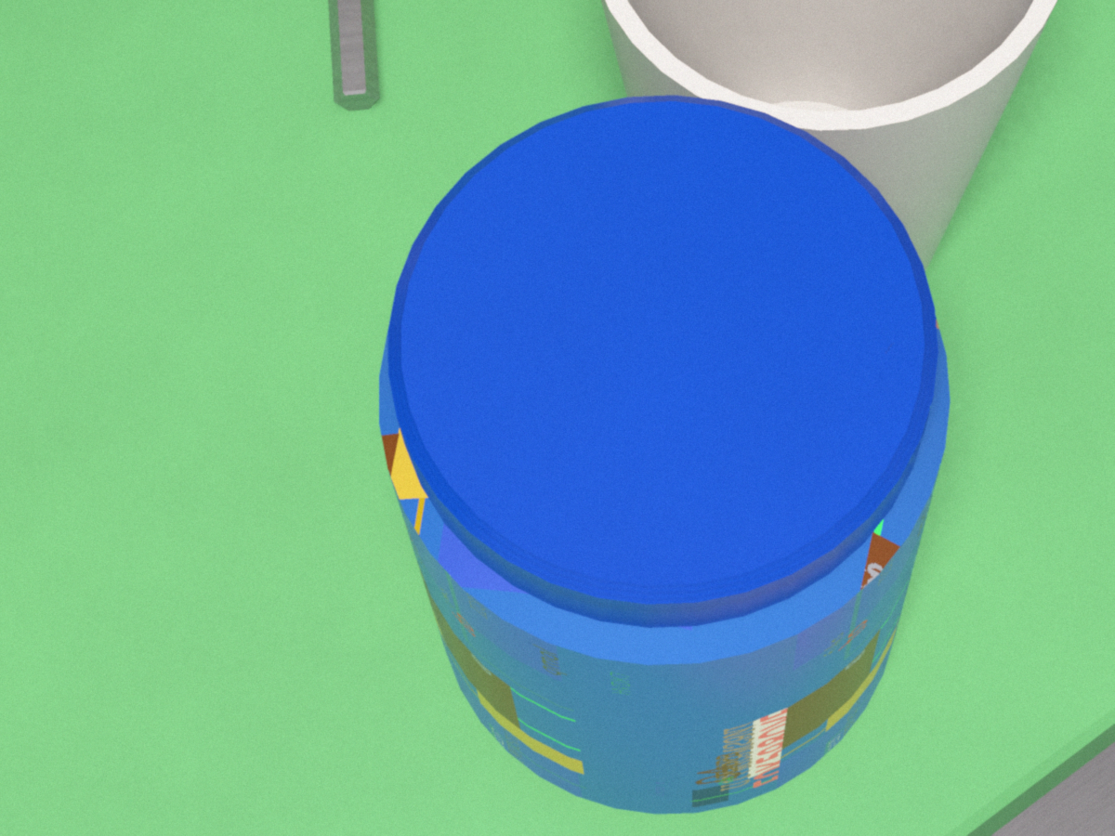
Prompt: Distance of the jar at pixel [664, 445] relative to the point at [465, 224]? Tell me briefly.
Response: Roughly 4.2 centimeters in a straight line.

Prompt: What depth does the camera see the point at [885, 400] at? Tell me briefly.
Response: It's roughly 35.1 centimeters from the lens.

Prompt: what depth is the jar at pixel [664, 445] at
Tell me briefly.
Response: Somewhere near 35.0 centimeters.

Prompt: What is the distance between the camera and the point at [584, 375]? Tell me briefly.
Response: Around 35.4 centimeters.

